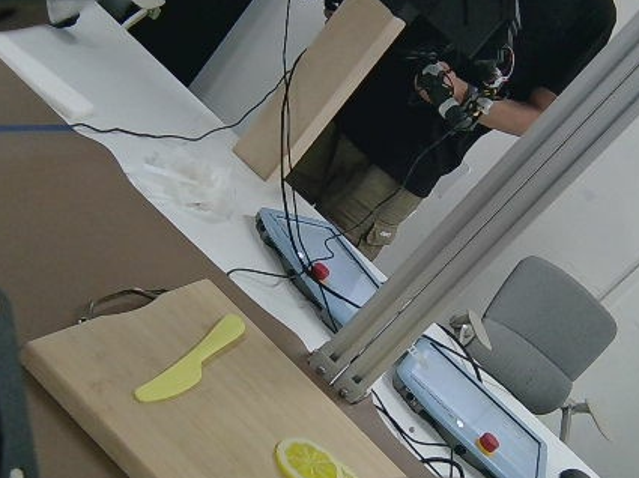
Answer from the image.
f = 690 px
From where the camera stands, is the point at (287, 226) or the point at (137, 215) closer?
point at (137, 215)
Estimate how far from the lens the point at (513, 155) is. Use centimeters. Digits only.
61.9
Let me know the depth of the point at (390, 400). Use centimeters. Digits only.
101.0
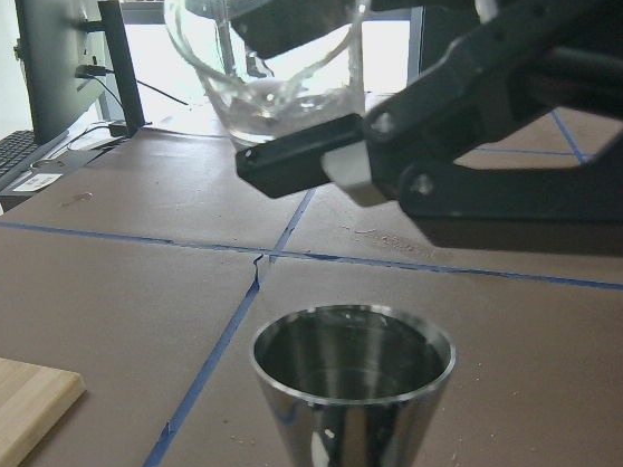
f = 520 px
From where the camera stands, is the point at (260, 221) or the point at (114, 341) closer?
point at (114, 341)
Estimate how far from the lens the point at (591, 372) is. Use centimeters. Digits only.
41.6
Let me know the depth of the point at (461, 53). Use centimeters. Digits only.
13.5
